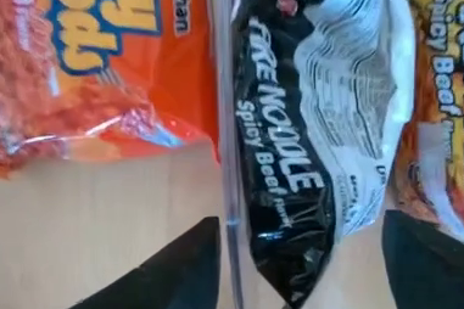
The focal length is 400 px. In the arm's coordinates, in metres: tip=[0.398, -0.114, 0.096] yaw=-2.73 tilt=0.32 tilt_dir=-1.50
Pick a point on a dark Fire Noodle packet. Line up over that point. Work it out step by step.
Dark Fire Noodle packet: pixel (313, 149)
Going straight down, the gripper lands at: (282, 223)
Gap right in the picture: about 0.011 m
Gap up in the picture: about 0.025 m
Picture right, in the arm's axes = (cos(yaw), sin(yaw)) = (cos(-2.73), sin(-2.73)) = (-0.916, -0.400)
Picture up, in the arm's axes = (-sin(yaw), cos(yaw)) = (0.400, -0.916)
Move = gap right * picture right + gap up * picture up = 0.011 * (-0.916, -0.400) + 0.025 * (0.400, -0.916) = (0.000, -0.027) m
Goal = tip + move = (0.398, -0.114) + (0.000, -0.027) = (0.398, -0.141) m
Distance to move = sqrt(0.000^2 + (-0.027)^2) = 0.027 m
Lined up before moving (within 0.02 m)? 0.027 >= 0.02, so no
